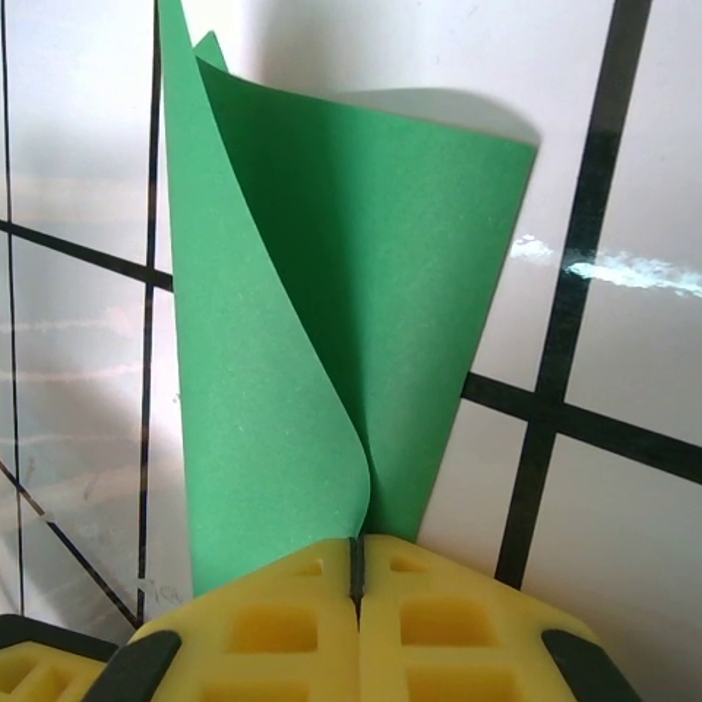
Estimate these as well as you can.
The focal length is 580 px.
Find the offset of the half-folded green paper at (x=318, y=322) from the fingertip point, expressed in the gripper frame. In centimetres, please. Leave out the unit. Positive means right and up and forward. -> (-0.7, 3.7, 1.6)
